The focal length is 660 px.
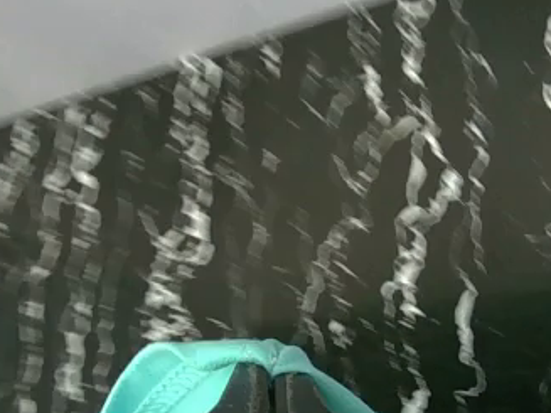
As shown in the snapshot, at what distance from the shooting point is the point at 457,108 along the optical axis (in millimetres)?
497

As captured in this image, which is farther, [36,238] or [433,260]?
[36,238]

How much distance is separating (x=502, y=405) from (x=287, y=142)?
276 millimetres

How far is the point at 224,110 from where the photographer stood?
614mm

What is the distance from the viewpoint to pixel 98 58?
2.201 ft

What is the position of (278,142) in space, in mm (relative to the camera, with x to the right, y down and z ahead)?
(3, -53, 569)

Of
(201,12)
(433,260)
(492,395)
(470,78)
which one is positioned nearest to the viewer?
(492,395)

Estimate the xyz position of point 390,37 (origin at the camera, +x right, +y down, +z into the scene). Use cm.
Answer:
(9.3, -13.6, 55.3)

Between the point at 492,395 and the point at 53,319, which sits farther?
the point at 53,319

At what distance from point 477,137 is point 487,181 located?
3.6 cm

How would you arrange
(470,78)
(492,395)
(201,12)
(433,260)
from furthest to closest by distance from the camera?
(201,12)
(470,78)
(433,260)
(492,395)

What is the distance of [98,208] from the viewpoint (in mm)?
649

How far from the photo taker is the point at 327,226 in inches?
20.17

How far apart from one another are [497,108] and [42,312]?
1.472 ft

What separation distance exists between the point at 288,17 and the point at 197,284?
0.249 m

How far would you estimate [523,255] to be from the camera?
0.430 meters

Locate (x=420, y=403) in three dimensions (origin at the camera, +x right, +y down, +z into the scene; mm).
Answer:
(96, 130, 424)

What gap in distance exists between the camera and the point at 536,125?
1.515ft

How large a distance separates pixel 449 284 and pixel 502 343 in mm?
55

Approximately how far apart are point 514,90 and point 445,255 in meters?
0.130

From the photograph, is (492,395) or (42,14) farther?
(42,14)

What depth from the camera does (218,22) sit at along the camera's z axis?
617 mm

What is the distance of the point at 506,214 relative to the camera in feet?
1.464
